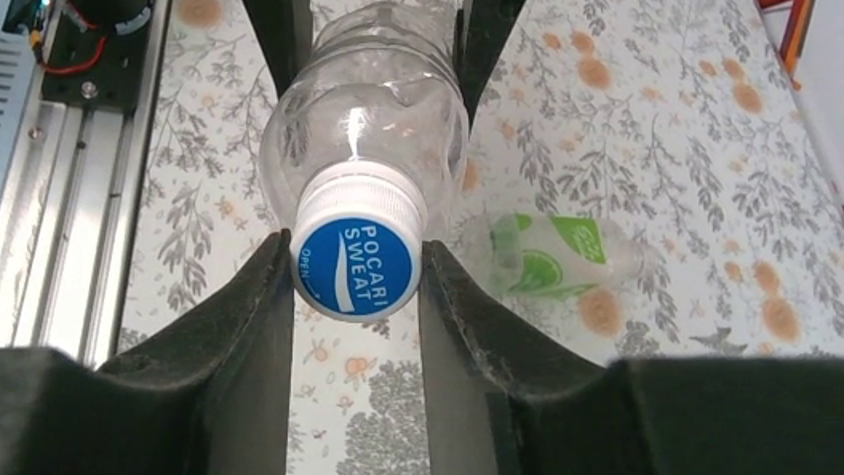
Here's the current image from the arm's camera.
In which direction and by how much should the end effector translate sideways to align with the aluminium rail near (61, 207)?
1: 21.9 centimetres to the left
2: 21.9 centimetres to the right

1

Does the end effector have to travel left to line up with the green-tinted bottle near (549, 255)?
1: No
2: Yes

1

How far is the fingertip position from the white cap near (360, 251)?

1.6 centimetres

